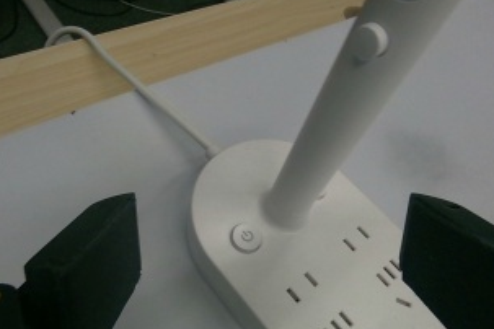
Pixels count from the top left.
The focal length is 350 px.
1. To wedge a folded napkin into the gap between the wooden strip and the round power button located at 245,238, which side of the wooden strip should it go against, from the camera's view: right or left?
right
2. After exchanging the positions of the wooden strip and the round power button located at 245,238, would the camera see the round power button located at 245,238 as the more distant of the two?
yes
3. In a mirror-image copy of this photo, is the wooden strip to the left or right of the round power button located at 245,238?
right
4. If a lamp at the camera lit two equally pale objects, which would get less light, the wooden strip or the round power button located at 245,238?
the wooden strip
